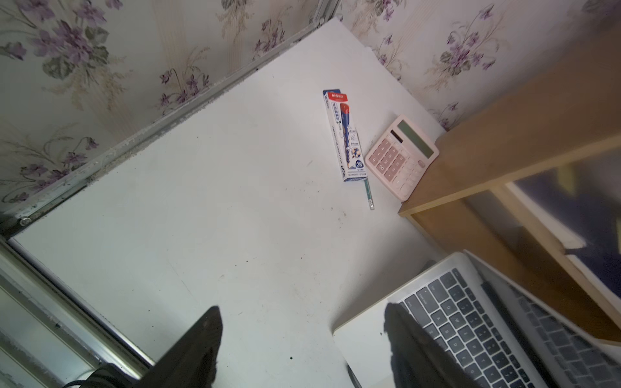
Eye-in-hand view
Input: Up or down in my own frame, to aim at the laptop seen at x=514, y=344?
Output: down
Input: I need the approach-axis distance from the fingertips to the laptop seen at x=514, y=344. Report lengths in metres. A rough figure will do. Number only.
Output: 0.11
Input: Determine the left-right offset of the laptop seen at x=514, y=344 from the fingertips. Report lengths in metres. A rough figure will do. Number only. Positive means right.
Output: 0.27
